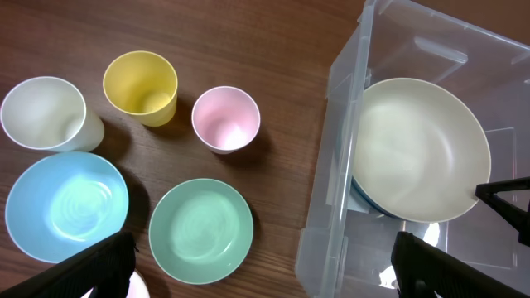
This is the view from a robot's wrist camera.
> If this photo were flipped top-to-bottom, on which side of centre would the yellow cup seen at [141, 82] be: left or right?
left
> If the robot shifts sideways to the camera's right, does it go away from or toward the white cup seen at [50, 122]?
away from
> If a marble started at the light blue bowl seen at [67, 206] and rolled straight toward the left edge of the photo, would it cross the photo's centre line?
no
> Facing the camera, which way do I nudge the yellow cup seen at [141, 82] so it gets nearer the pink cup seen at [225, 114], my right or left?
left
